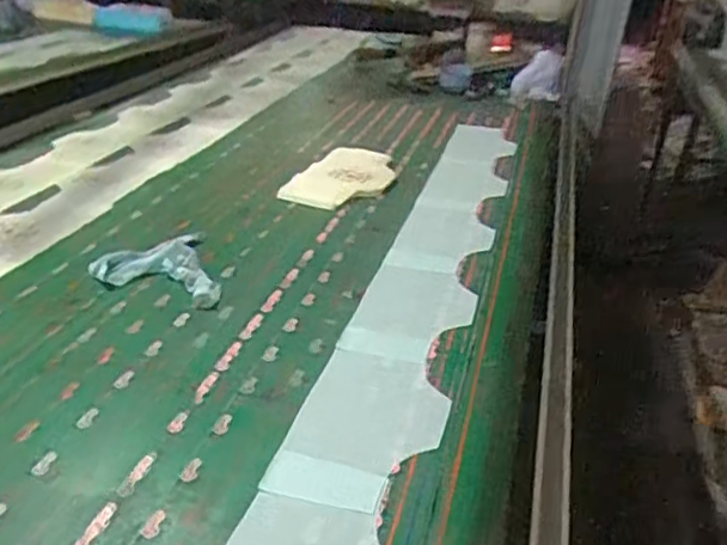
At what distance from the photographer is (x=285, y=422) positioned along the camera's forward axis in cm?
82.4

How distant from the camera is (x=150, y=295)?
1083 millimetres

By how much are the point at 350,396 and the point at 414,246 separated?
0.445 metres

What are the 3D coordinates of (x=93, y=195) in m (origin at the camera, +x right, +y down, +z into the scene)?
(-0.537, -0.154, 1.393)

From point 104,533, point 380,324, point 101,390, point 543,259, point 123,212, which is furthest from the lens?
point 123,212

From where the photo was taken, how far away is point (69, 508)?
27.67 inches

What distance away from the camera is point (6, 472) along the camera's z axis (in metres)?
0.746

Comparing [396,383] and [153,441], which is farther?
[396,383]

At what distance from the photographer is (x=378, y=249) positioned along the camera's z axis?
1.328 meters

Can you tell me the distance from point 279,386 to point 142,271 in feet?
1.226

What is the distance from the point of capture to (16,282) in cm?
109.3

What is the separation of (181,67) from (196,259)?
1571 mm

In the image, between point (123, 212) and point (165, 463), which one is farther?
point (123, 212)

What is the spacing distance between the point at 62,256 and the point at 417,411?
2.308ft

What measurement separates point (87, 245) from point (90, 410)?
19.69 inches

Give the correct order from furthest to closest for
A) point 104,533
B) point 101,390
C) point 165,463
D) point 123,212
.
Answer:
point 123,212 > point 101,390 > point 165,463 > point 104,533

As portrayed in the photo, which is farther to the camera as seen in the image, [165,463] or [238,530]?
[165,463]

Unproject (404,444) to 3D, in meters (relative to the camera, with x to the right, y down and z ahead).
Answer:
(0.048, 0.201, 0.819)

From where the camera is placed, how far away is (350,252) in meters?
1.248

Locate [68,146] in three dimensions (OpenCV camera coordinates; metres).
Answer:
(-0.713, -0.305, 1.693)

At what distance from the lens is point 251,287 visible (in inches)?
43.24

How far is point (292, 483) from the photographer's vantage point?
736 mm

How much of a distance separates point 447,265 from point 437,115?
1214 mm
